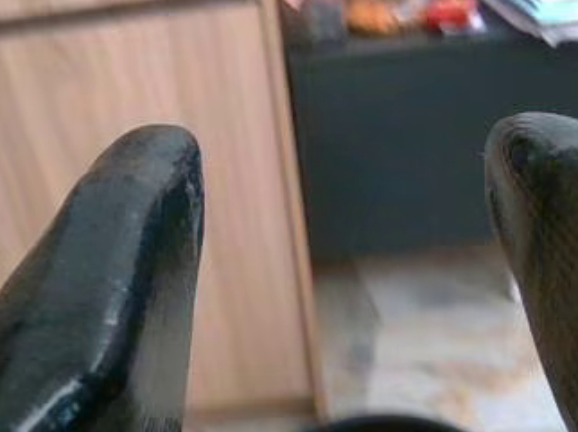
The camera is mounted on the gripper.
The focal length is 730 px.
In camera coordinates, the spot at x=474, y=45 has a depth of 96.6 centimeters.
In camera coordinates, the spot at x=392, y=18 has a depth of 102.5 centimeters.
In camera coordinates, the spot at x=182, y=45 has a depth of 80.6 centimeters.
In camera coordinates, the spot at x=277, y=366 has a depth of 106.4 centimeters.
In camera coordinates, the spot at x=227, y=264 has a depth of 96.2 centimeters.
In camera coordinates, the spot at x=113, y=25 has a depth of 78.9 centimeters.
